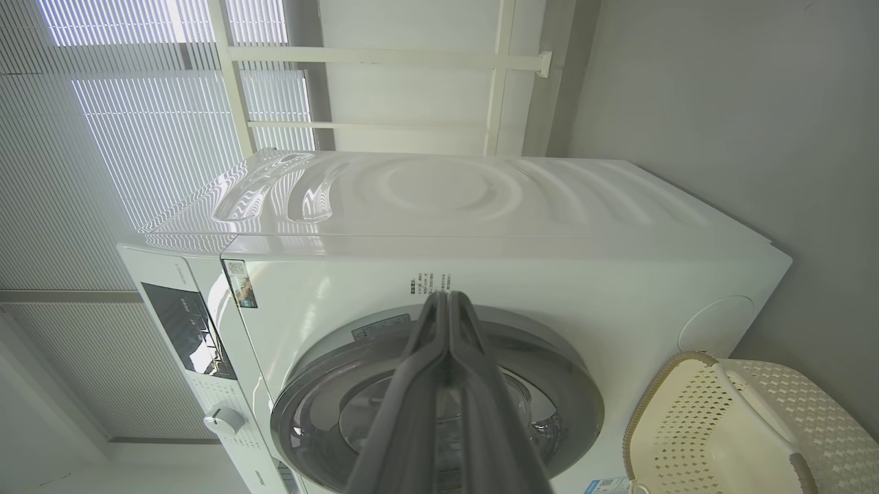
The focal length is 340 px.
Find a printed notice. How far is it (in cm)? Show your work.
Location: (428, 282)
Endpoints: (410, 284), (451, 281)
Size in pixels = √((451 − 410)² + (284 − 281)²) = 41 px
Physical size ≈ 4.6 cm
Depth = focal length × physical size / size in pixels = 340 × 4.6 / 41 = 38.1 cm
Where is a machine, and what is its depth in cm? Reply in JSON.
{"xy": [288, 268], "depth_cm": 35.1}
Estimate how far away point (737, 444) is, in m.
0.470
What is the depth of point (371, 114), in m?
1.056
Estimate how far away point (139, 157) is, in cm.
112.9
